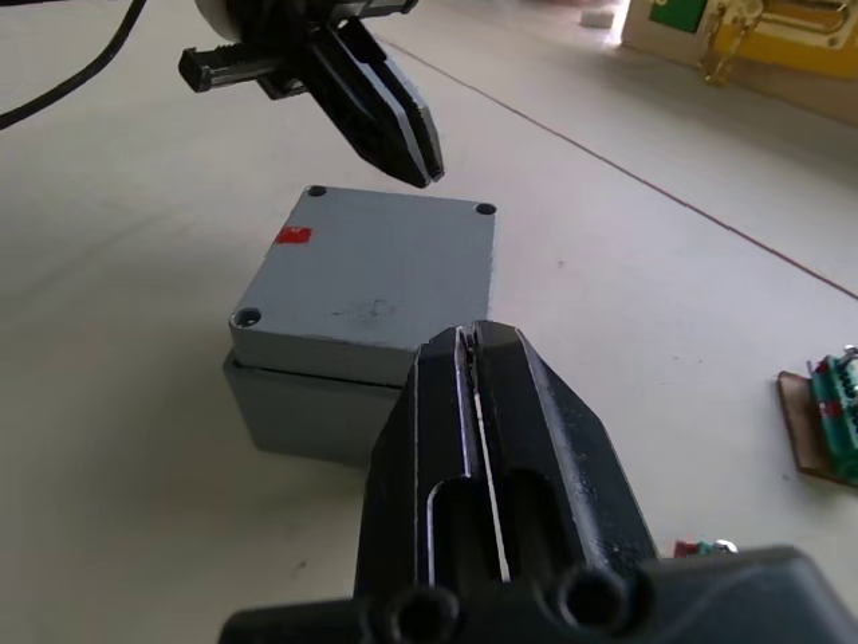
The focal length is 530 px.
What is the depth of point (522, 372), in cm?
7.8
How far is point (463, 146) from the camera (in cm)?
30.6
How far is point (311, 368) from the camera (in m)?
0.142
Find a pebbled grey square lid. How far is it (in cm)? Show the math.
Position in the image: (368, 274)
Edge pixels: (255, 276), (489, 298)
Apparent size = sqrt((489 - 255)^2 + (298 - 276)^2) = 235 px
True size: about 6.8 cm
Depth = focal length * true size / apparent size = 530 * 6.8 / 235 = 15.3 cm
